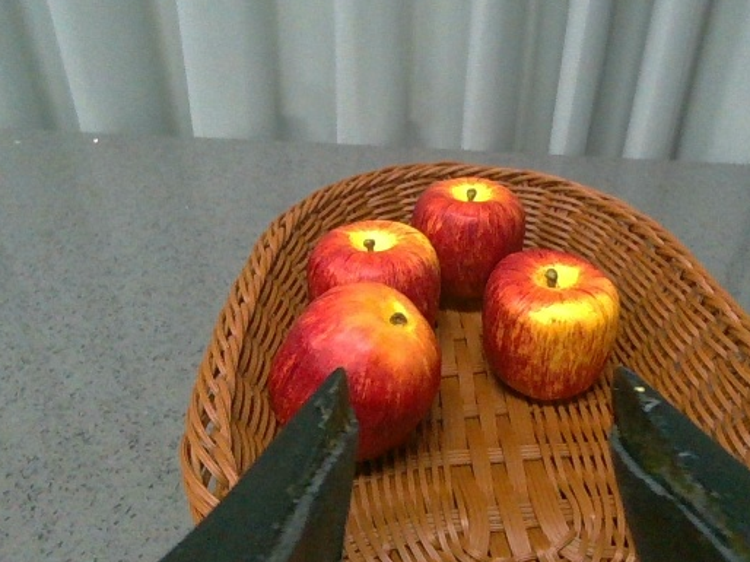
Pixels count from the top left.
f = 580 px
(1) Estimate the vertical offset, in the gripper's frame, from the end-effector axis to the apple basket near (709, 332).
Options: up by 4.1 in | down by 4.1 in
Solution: down by 4.1 in
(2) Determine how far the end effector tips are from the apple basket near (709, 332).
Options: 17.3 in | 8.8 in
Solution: 8.8 in
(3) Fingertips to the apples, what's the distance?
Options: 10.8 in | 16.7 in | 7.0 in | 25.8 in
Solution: 7.0 in
